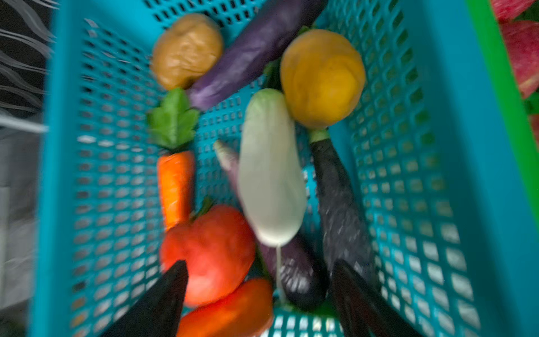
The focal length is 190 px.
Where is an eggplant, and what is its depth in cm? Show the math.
Pixel: (268, 34)
Opposite edges: (240, 34), (268, 62)
Span in the image = sqrt((268 - 240)^2 + (62 - 34)^2) = 40 px
True span ≈ 3.6 cm
Distance = focal length * true span / span in the image = 190 * 3.6 / 40 = 17.1 cm
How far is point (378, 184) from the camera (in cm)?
13.9
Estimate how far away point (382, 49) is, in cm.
11.7
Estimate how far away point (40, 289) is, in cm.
12.4
